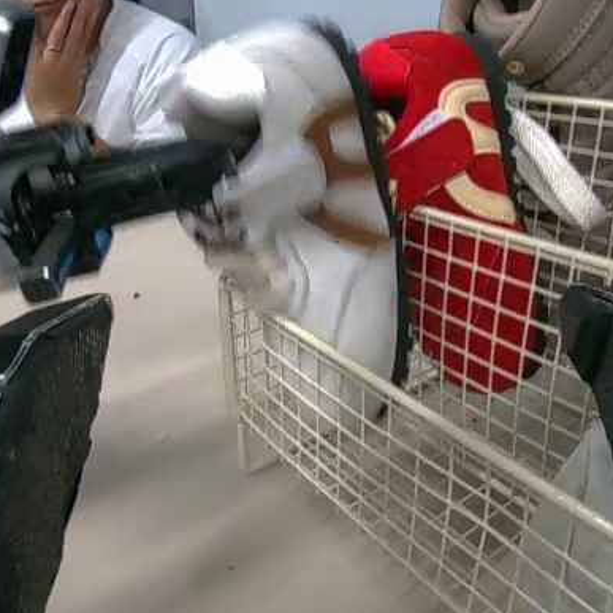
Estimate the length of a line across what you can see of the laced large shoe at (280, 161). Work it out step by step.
Actual size ≈ 12.3 cm
Endpoints: (253, 30), (316, 337)
Size in the image = √((316 − 253)² + (337 − 30)²) = 313 px
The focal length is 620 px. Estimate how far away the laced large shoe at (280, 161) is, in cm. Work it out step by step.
Distance = focal length × actual size / size in the image = 620 × 12.3 / 313 = 24.4 cm
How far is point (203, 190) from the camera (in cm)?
23.5
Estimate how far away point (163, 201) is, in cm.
23.6
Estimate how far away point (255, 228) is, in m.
0.24
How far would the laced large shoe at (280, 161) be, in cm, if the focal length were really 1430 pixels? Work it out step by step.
Distance = focal length × actual size / size in the image = 1430 × 12.3 / 313 = 56.2 cm
